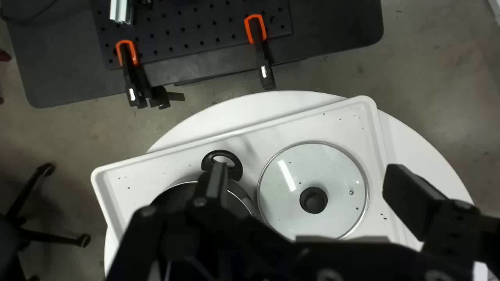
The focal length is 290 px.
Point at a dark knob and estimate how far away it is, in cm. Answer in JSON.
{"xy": [313, 199], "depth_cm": 58.7}
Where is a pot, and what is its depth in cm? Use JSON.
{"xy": [172, 199], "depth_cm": 67.5}
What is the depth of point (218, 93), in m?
1.415
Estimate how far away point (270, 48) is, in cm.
45.4
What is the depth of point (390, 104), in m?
1.276
